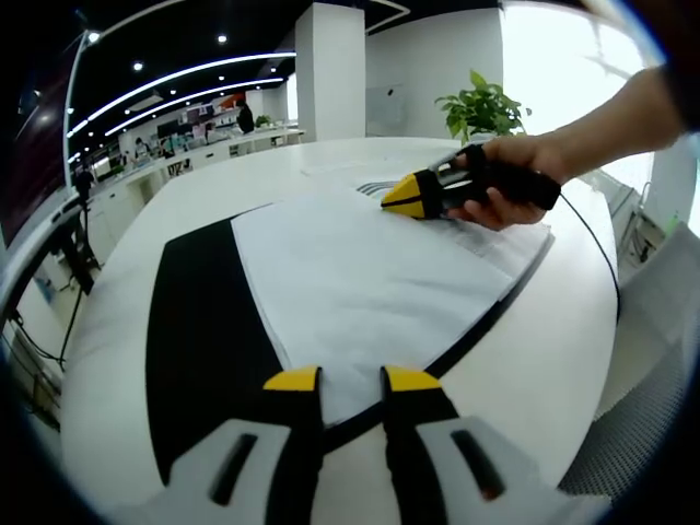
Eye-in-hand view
(1) Hey, which is nearer the camera, point [276, 296] or point [286, 79]?
Solution: point [276, 296]
(2) Would you say point [259, 342] sits under 100 mm away from the camera? True or false?
Solution: false
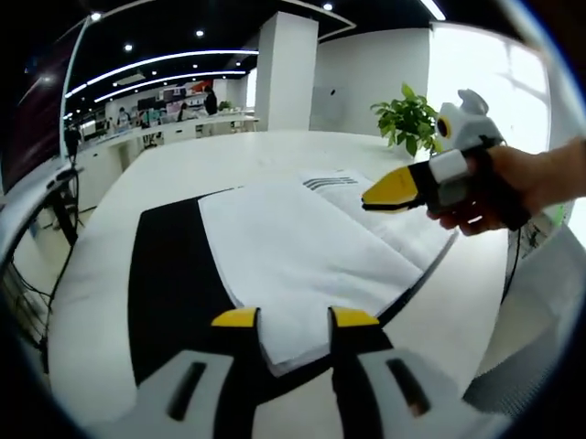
(3) Hey, which is nearer the camera, point [238, 327] or point [201, 219]?
Solution: point [238, 327]
(4) Would you say point [447, 225] sits under 300 mm away from the camera? True or false?
Solution: true
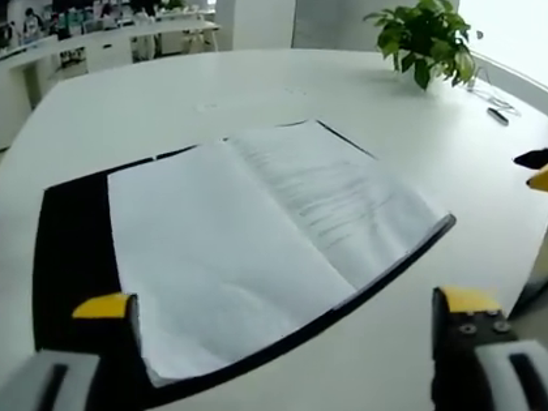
(5) Hey, which is nearer the camera, point [135, 198] or point [338, 324]?
Solution: point [338, 324]
(6) Would you say point [429, 328] sits under 400 mm away from the camera? True or false?
Solution: true
